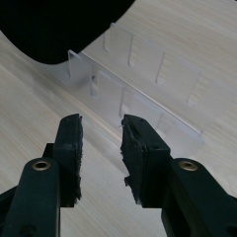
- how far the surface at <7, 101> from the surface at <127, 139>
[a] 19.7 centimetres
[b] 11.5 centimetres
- a
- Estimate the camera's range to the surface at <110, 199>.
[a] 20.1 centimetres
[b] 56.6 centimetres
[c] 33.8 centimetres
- a
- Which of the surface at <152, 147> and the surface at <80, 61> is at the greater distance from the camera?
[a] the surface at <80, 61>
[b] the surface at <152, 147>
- a
